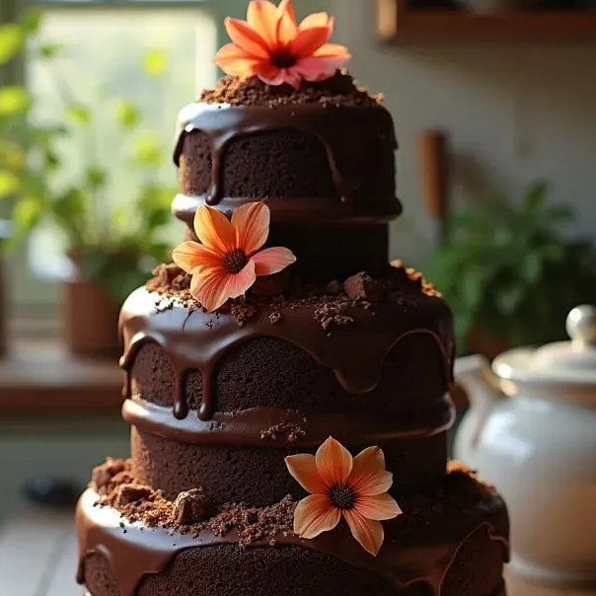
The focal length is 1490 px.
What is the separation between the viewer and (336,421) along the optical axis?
4.00 ft

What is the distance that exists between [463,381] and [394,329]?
0.63m

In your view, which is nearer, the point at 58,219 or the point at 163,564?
the point at 163,564

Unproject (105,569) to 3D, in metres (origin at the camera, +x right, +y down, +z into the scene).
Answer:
(-0.17, 0.24, 1.29)

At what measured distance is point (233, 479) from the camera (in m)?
1.24

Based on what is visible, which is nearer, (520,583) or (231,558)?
(231,558)

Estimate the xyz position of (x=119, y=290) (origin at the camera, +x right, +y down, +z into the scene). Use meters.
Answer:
(-0.31, -0.01, 2.61)

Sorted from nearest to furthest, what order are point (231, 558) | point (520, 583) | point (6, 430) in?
point (231, 558)
point (520, 583)
point (6, 430)

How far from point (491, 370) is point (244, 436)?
0.74 meters

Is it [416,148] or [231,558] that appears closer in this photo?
[231,558]

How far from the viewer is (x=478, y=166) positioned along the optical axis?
281 cm

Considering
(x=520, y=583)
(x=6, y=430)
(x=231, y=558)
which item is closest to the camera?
(x=231, y=558)

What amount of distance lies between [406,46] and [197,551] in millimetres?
1714

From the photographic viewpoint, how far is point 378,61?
2770 millimetres

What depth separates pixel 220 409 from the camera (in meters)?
1.23

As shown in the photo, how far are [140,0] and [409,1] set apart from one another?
1.72ft

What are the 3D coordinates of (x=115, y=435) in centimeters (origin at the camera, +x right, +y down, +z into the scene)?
(-30, 23, 247)

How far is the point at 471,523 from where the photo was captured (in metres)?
1.28

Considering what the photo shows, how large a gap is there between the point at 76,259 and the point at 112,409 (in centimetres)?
34

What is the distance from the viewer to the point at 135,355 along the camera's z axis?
131 cm

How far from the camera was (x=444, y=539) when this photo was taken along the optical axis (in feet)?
4.10

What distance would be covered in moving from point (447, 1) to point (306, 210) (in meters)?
1.54

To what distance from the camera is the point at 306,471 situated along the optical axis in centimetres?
119
